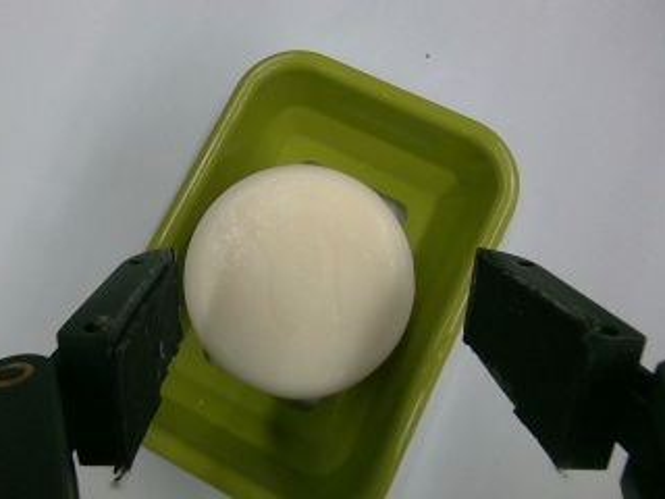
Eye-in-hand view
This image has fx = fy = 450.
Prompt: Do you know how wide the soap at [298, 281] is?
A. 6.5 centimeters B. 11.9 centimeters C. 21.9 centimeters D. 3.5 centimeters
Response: A. 6.5 centimeters

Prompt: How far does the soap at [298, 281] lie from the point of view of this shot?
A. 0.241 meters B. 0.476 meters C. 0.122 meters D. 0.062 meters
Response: C. 0.122 meters

